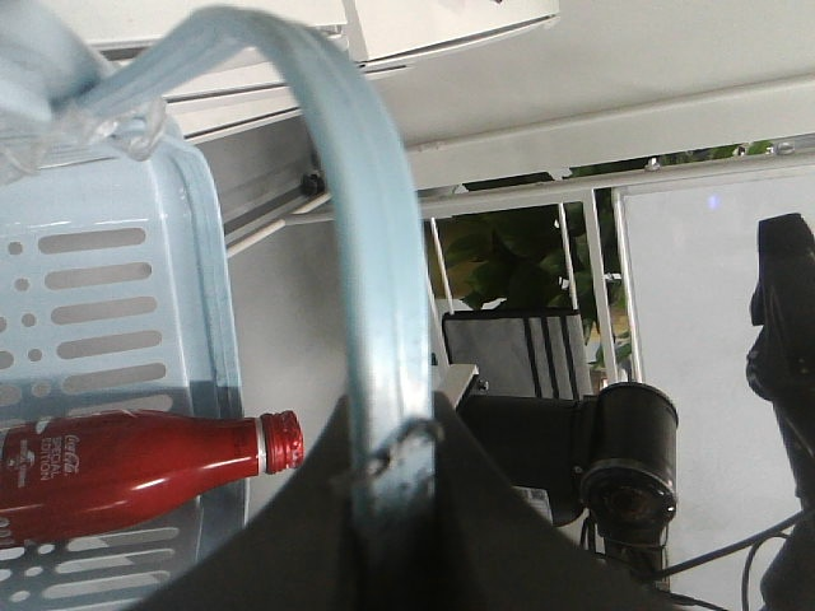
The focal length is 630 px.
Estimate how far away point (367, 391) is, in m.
0.075
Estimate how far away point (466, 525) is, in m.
0.069
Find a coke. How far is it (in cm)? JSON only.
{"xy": [127, 462], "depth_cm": 26.4}
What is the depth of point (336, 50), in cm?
8.7
